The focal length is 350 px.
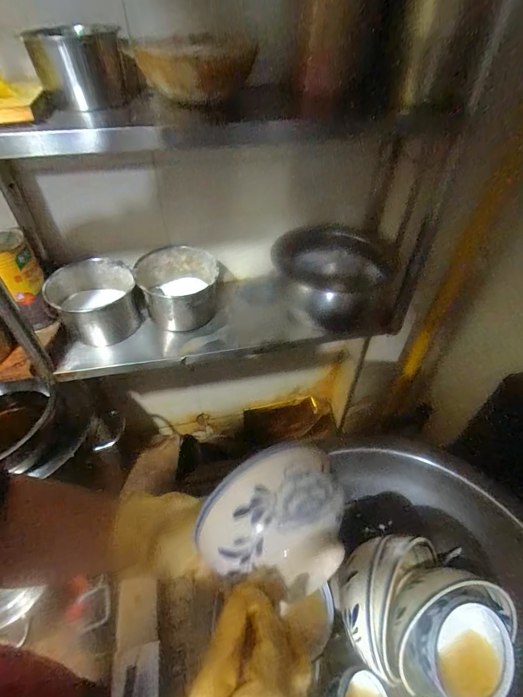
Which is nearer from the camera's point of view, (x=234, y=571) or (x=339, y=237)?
(x=234, y=571)

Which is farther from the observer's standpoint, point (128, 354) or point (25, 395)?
point (25, 395)

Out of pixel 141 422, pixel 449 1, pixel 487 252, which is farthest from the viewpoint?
pixel 141 422

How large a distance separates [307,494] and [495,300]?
32.86 inches

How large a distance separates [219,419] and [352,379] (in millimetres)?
526

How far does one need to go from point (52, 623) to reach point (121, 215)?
3.547 ft

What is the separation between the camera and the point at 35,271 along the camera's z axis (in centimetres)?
69.4

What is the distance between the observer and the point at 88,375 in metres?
0.719

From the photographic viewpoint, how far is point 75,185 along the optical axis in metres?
0.700

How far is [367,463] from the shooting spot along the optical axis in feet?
2.014

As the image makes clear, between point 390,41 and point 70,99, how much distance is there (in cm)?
47.3

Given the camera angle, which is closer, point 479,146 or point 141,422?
point 479,146

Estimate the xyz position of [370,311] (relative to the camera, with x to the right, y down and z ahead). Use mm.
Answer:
(229, -78, 725)

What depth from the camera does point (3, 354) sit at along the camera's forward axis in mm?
664

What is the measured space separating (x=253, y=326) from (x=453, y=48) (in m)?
0.579

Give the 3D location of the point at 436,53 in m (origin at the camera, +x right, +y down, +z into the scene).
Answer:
(0.265, -0.448, 0.524)

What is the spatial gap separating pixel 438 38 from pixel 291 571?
2.386 ft

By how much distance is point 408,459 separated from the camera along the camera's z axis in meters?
0.596

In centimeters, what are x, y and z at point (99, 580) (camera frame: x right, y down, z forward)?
(-48.1, 68.8, 102.7)

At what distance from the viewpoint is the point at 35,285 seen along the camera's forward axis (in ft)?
2.286

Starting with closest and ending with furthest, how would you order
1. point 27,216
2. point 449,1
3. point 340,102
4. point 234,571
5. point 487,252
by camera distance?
1. point 234,571
2. point 449,1
3. point 340,102
4. point 27,216
5. point 487,252

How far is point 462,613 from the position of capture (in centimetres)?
49.7

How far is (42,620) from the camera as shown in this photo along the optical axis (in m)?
0.934
